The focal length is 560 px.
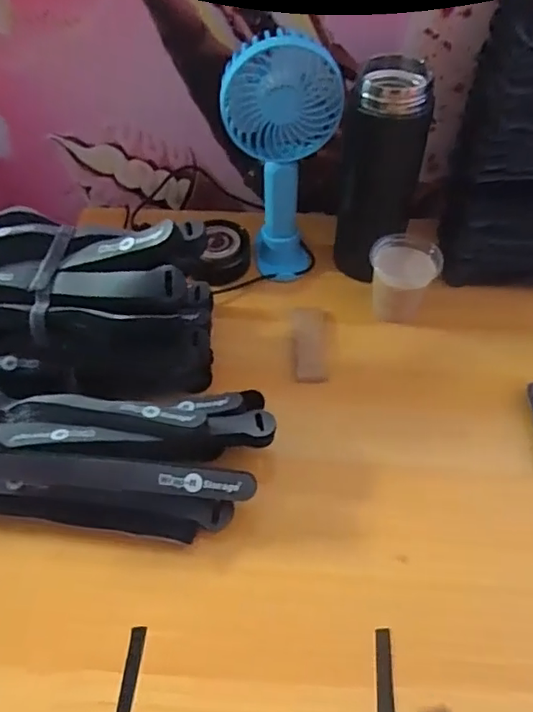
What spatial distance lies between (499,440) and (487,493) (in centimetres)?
5.4

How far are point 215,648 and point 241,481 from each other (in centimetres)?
10.9

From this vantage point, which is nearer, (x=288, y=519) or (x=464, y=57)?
(x=288, y=519)

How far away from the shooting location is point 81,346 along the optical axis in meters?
0.447

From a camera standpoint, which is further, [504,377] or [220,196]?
[220,196]

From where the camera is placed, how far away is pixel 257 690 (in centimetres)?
35.7

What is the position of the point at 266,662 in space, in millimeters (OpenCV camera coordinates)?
(0, 200, 366)

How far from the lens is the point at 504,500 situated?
432mm

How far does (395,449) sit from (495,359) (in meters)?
0.151

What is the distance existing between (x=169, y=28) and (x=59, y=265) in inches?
11.22

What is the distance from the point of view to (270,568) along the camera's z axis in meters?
0.403

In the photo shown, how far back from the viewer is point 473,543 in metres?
0.414

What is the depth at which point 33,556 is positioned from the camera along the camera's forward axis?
0.410 m

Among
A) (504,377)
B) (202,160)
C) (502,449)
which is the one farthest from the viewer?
(202,160)

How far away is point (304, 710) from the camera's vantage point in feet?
1.144

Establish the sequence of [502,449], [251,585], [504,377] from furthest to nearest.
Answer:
1. [504,377]
2. [502,449]
3. [251,585]

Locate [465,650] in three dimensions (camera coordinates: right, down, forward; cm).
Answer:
(13.2, 19.5, 37.2)

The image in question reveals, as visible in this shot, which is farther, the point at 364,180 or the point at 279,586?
the point at 364,180

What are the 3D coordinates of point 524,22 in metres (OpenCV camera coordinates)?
(0.216, -0.280, 0.471)

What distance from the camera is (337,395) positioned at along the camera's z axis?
499 mm

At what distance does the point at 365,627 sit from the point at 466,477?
143mm

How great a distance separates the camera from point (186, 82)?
59.4 centimetres

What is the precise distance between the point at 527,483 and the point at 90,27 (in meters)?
0.589
